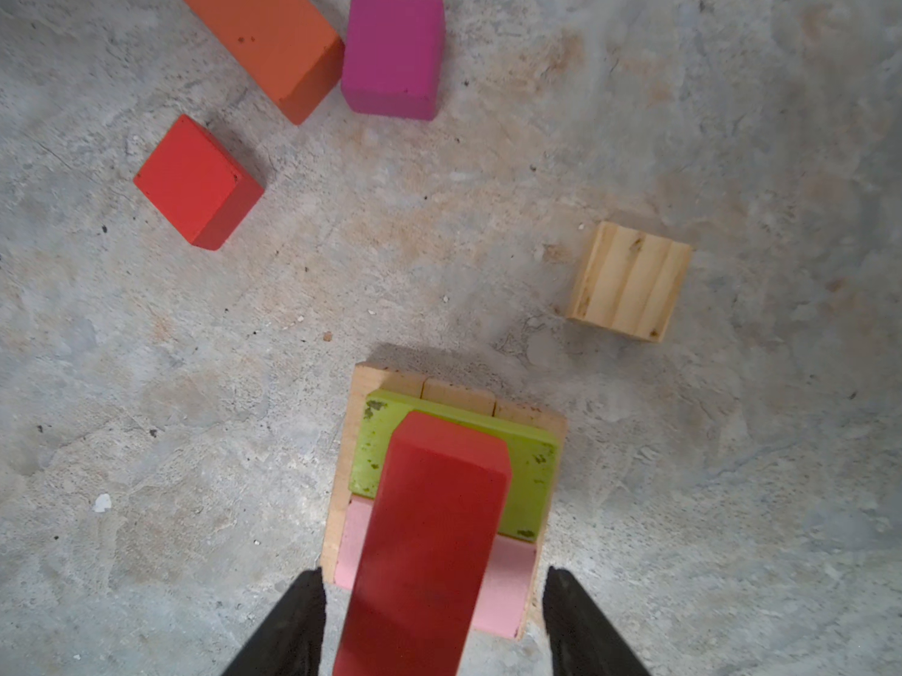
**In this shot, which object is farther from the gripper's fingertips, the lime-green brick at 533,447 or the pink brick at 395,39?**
pink brick

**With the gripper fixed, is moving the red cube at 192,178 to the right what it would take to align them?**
yes

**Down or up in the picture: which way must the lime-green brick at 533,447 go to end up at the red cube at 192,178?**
up

